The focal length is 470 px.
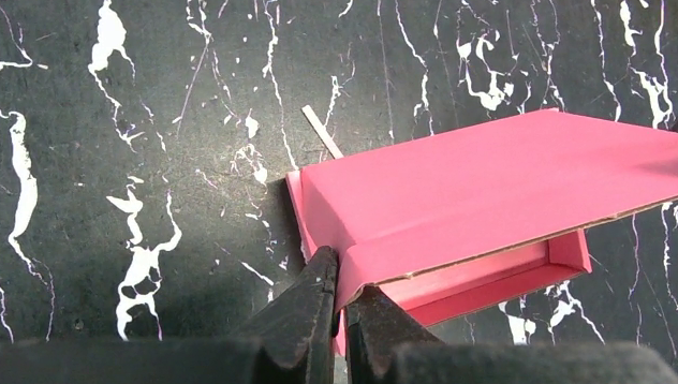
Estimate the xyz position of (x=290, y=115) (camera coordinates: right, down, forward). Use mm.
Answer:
(-23, -36, 218)

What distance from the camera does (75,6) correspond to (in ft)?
0.633

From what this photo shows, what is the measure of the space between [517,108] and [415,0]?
8.2 centimetres

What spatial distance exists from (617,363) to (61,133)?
206 millimetres

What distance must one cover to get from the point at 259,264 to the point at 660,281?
0.255 m

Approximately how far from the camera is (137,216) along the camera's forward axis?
194mm

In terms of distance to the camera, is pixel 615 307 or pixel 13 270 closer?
pixel 13 270

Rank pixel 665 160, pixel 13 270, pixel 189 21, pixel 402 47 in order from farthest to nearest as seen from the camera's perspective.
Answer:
pixel 402 47 → pixel 189 21 → pixel 13 270 → pixel 665 160

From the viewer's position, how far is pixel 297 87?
8.68 inches

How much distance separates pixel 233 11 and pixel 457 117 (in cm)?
12.4

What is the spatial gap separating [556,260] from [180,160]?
18.6 cm

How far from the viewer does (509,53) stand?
0.262 metres

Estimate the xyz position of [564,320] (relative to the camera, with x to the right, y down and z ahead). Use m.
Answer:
(0.130, 0.074, 0.261)

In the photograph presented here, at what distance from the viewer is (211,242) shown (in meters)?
0.202

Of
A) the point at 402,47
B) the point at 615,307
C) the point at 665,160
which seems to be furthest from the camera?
the point at 615,307

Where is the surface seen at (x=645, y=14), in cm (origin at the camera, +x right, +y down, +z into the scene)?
(20.1, -11.6, 30.1)

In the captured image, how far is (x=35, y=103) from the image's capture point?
185 mm

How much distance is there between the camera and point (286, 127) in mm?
217

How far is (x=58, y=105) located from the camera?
18.8 centimetres

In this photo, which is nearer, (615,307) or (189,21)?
(189,21)

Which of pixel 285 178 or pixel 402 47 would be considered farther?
pixel 402 47

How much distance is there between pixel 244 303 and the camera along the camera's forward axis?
20.5 cm

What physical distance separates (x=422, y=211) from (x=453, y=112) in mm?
128
